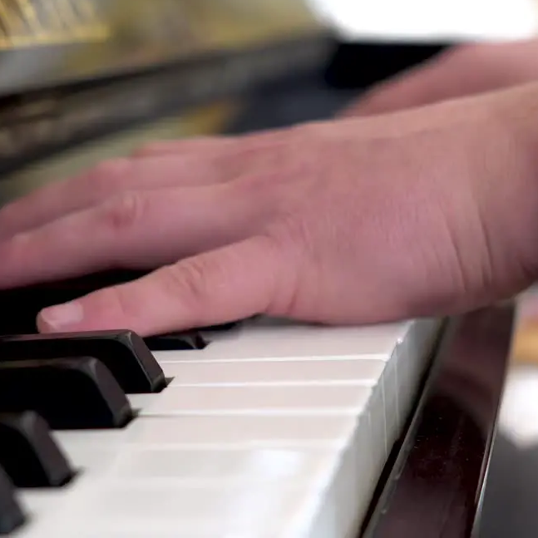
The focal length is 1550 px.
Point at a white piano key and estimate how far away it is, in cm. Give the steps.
Location: (298, 343)
Endpoints: (155, 354), (407, 334)
Size in pixels = √((407 − 155)² + (354 − 334)²) = 253 px
True size ≈ 5.8 cm
Distance from the camera = focal length × true size ÷ size in pixels = 1550 × 5.8 ÷ 253 = 35.5 cm
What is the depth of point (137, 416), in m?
0.315
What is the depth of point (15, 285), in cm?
38.8
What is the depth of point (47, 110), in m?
0.434
